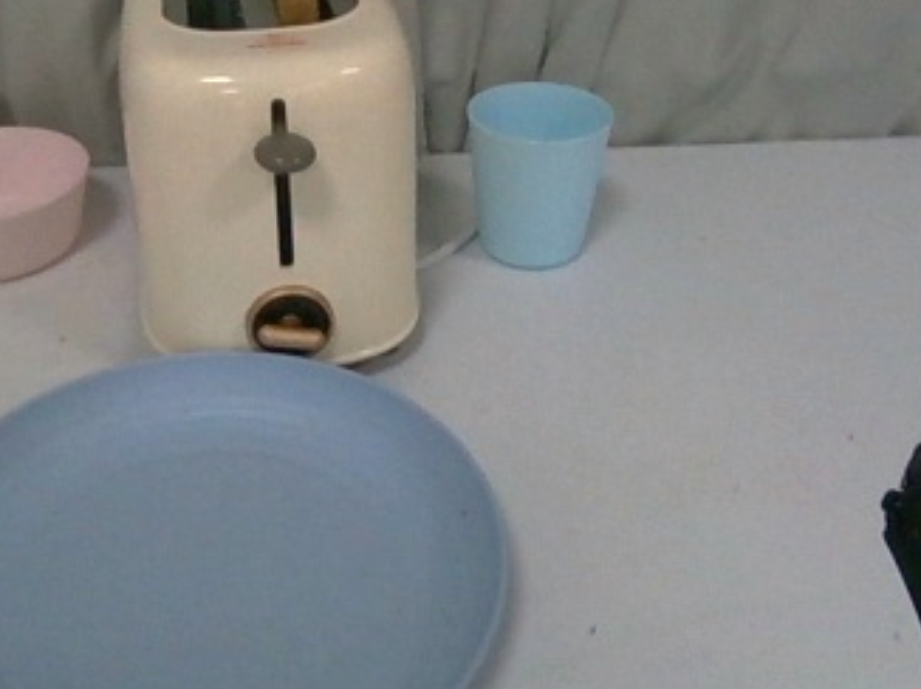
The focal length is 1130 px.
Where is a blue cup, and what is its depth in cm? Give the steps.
Location: (518, 230)
Endpoints: (541, 83), (541, 266)
Span in pixels = 266 - 83 = 183 px
Physical span: about 10.5 cm
Depth = focal length * physical span / span in pixels = 1130 * 10.5 / 183 = 64.8 cm
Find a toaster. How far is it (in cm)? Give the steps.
Location: (269, 131)
Endpoints: (125, 146), (416, 146)
Span in pixels = 416 - 125 = 291 px
Physical span: about 12.7 cm
Depth = focal length * physical span / span in pixels = 1130 * 12.7 / 291 = 49.3 cm
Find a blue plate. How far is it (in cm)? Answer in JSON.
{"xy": [244, 568], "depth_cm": 43.1}
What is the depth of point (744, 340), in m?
0.557
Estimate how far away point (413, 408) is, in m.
0.471
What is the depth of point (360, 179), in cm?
48.2
